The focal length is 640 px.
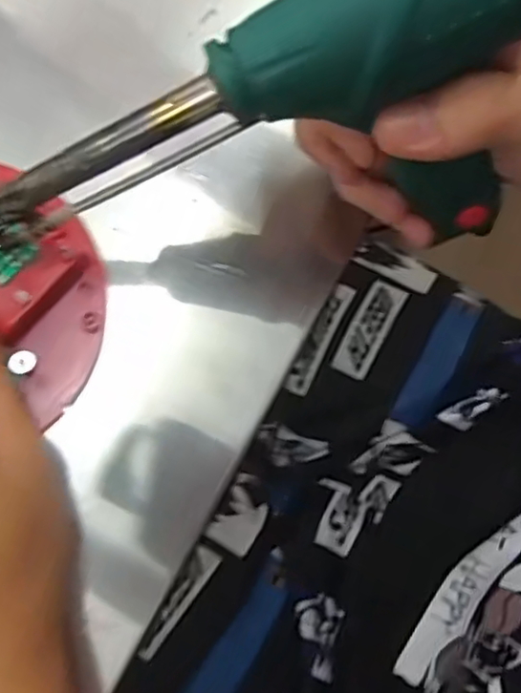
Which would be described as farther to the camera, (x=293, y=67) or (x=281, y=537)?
(x=281, y=537)

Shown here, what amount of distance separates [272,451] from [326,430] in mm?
44

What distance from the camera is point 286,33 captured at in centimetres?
17.1

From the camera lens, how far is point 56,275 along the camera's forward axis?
228 millimetres

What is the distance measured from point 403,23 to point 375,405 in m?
0.262

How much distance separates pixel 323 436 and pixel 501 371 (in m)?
0.108

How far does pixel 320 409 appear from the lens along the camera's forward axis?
1.333ft

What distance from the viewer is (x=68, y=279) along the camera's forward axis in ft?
0.762

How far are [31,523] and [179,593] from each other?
0.557 ft

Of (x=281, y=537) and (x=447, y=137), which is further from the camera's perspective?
(x=281, y=537)

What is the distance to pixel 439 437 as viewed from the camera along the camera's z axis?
0.390 m

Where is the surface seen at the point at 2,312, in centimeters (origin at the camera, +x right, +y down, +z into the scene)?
(-9.6, -1.3, 22.3)

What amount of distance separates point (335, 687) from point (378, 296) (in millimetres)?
215

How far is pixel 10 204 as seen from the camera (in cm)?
19.8

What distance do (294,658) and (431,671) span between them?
78 mm

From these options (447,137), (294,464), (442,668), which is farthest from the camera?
(294,464)

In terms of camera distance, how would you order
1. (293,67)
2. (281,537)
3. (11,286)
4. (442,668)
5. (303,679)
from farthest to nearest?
1. (281,537)
2. (303,679)
3. (442,668)
4. (11,286)
5. (293,67)

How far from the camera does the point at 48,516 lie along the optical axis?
20.4cm

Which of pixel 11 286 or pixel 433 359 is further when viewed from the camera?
pixel 433 359

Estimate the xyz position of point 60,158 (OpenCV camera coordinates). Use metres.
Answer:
(-0.064, -0.060, 0.191)

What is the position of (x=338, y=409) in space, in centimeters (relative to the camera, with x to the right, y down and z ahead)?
(4.3, 3.7, 40.5)

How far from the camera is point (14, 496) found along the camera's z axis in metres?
0.186

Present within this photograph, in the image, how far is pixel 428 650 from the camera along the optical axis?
11.78 inches
